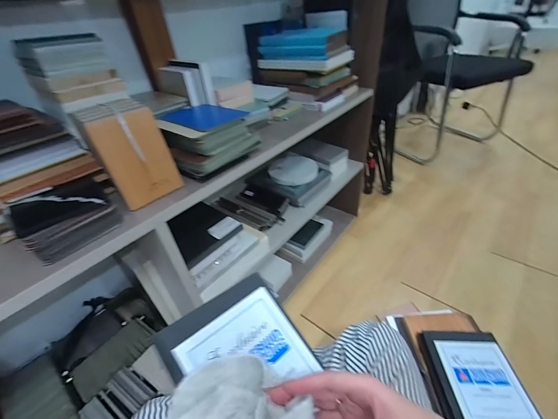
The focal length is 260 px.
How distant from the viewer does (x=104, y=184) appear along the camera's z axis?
1.330 feet

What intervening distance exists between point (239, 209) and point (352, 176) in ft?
1.52

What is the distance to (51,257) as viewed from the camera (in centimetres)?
31.3

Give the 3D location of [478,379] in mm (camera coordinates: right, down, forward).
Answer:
(404, 345, 530)

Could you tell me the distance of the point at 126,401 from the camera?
0.52 m

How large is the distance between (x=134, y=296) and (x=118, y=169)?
478mm

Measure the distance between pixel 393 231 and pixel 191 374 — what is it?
3.061 feet

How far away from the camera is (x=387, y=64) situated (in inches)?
35.21

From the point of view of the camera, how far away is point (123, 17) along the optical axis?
535 mm

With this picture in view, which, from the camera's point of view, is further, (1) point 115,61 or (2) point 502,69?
(2) point 502,69

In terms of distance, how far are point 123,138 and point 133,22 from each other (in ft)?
1.11

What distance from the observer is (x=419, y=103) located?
2044 millimetres

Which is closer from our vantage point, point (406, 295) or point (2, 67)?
point (2, 67)

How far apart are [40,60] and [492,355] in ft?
3.16

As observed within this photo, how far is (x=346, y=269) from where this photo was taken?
0.99m

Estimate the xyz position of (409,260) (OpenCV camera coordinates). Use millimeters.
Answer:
(472, 185, 947)

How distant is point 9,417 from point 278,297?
627 mm

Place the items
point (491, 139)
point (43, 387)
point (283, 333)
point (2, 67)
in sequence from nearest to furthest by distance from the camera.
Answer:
point (283, 333)
point (2, 67)
point (43, 387)
point (491, 139)

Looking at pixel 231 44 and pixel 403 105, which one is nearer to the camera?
pixel 231 44

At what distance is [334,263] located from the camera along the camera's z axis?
3.296ft

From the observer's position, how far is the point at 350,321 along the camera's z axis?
2.739ft

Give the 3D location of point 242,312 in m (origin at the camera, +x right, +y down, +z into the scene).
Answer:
(-0.047, 0.133, 0.338)

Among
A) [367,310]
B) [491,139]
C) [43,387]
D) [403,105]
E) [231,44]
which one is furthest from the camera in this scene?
[403,105]
